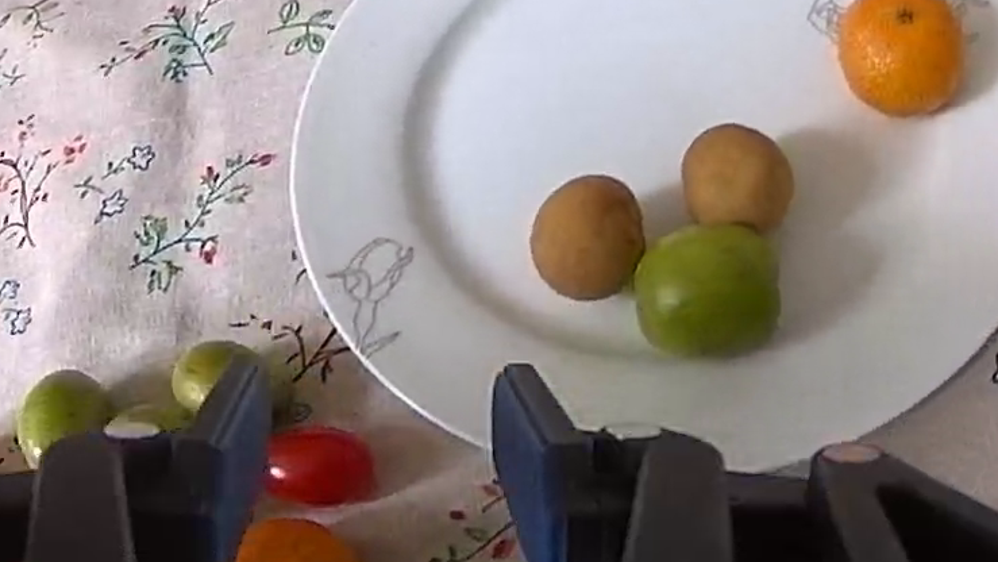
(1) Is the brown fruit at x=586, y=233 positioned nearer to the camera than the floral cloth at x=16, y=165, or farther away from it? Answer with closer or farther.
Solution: closer
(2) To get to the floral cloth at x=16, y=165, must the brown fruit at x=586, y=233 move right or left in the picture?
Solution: left
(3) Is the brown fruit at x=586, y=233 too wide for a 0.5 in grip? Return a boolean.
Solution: True
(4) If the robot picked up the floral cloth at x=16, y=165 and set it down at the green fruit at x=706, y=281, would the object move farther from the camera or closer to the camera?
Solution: closer
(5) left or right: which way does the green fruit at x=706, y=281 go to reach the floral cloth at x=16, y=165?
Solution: left
